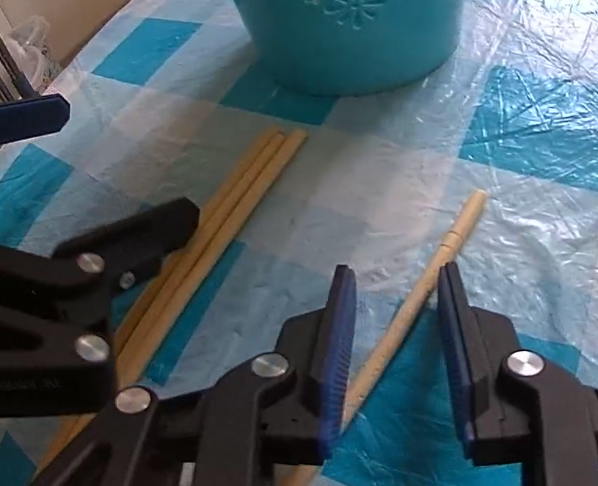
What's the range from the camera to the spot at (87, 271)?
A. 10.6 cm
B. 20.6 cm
A
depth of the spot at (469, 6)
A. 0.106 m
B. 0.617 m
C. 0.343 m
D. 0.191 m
D
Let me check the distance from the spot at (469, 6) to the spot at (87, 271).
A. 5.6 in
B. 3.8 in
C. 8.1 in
C
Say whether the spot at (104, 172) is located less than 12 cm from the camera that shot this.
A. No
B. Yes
A
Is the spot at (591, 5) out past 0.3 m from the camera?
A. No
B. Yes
A
